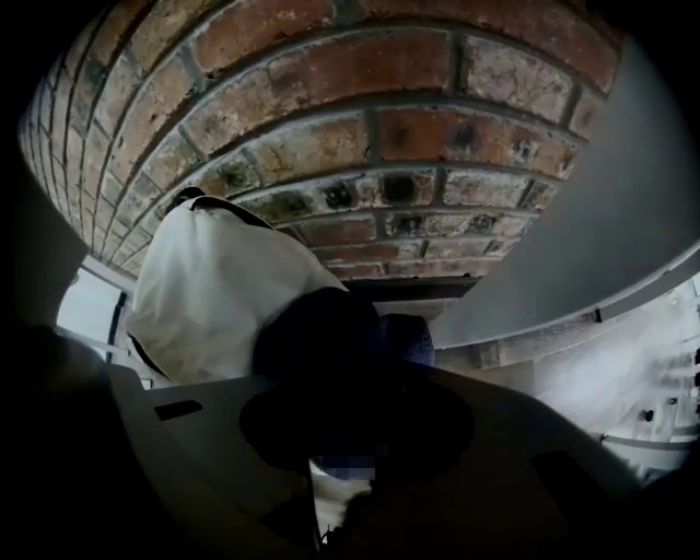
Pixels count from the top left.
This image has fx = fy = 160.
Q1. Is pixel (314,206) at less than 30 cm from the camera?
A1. Yes

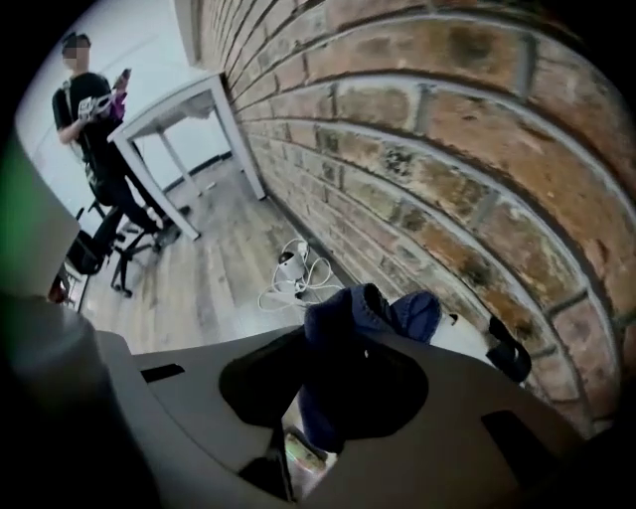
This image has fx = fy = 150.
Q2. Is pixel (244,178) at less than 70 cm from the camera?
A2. No

